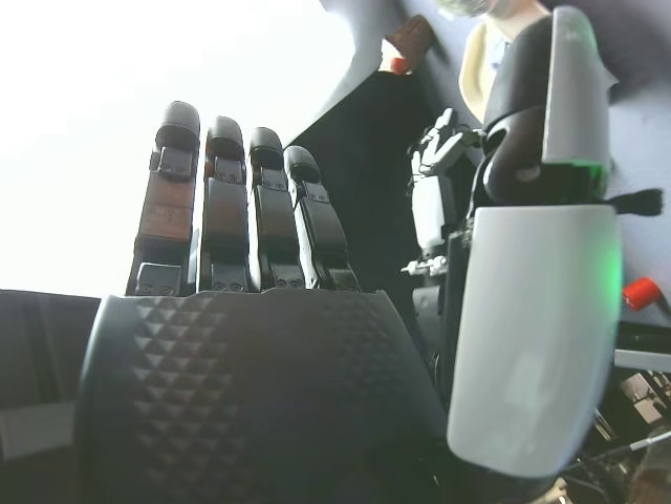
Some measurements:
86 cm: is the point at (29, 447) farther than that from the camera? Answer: Yes.
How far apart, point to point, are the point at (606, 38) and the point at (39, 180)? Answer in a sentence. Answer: The distance from the point at (606, 38) to the point at (39, 180) is 66.5 cm.
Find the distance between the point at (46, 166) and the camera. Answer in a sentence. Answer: The z-distance from the camera to the point at (46, 166) is 45.6 cm.
